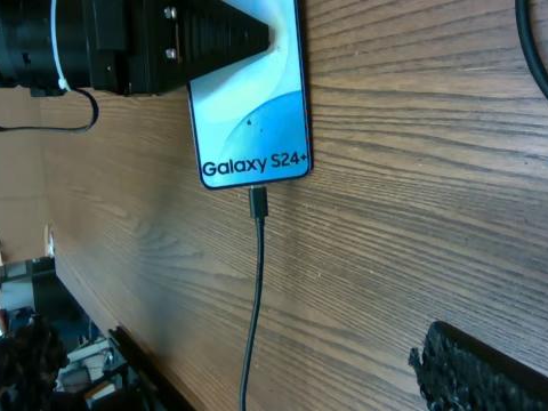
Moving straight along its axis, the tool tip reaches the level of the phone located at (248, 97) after 181 mm.
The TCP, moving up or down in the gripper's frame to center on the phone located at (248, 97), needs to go 33 mm up.
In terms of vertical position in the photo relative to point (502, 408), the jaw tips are further up.
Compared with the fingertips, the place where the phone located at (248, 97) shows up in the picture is higher.
